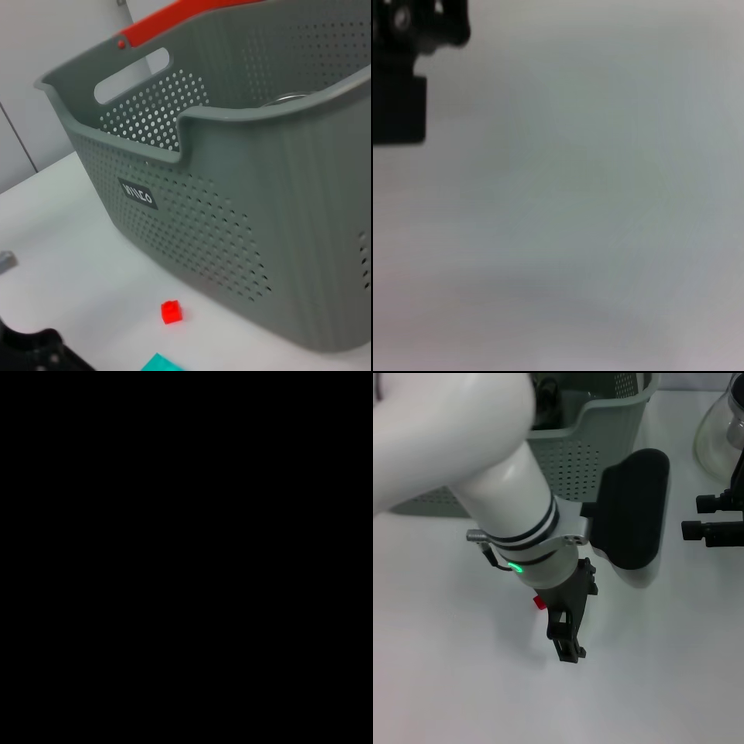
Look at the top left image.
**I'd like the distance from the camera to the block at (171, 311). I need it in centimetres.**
39.7

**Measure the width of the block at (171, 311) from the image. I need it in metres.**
0.018

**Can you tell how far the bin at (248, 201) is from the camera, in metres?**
0.267

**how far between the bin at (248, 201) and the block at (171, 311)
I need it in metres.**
0.165

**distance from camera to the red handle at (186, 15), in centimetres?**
55.7

